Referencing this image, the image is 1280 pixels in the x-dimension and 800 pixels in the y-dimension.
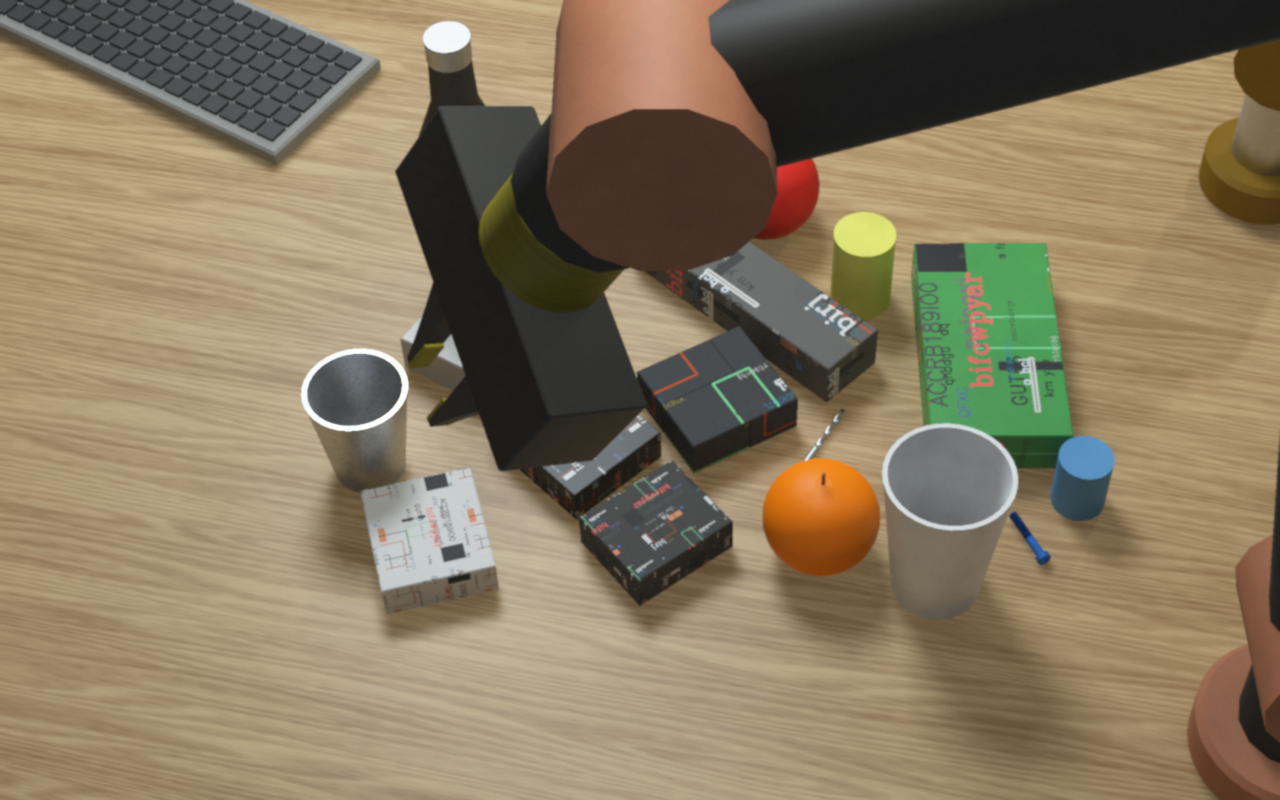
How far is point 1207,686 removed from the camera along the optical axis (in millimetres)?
1240

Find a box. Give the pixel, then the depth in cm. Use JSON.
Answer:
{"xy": [991, 346], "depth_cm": 141.4}

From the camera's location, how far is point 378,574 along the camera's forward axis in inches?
51.95

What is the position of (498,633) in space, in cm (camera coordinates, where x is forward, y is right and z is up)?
(132.0, -9.0, -14.8)

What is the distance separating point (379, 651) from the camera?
4.310ft

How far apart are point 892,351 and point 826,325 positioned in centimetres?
6.0

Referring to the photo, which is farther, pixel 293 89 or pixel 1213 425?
pixel 293 89

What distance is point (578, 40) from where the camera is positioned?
81.2 centimetres

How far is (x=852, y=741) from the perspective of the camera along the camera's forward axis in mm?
1263

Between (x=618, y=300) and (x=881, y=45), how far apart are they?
73.0 centimetres

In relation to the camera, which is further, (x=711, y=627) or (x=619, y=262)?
(x=711, y=627)

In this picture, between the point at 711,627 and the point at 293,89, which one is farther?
the point at 293,89

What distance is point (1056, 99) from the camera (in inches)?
63.87

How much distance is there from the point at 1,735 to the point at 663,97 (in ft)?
2.383

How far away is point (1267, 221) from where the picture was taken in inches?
59.92

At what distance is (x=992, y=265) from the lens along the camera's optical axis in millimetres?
1462

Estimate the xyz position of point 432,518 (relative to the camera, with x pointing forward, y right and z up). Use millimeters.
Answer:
(1346, -134, -77)

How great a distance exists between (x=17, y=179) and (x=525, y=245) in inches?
33.67
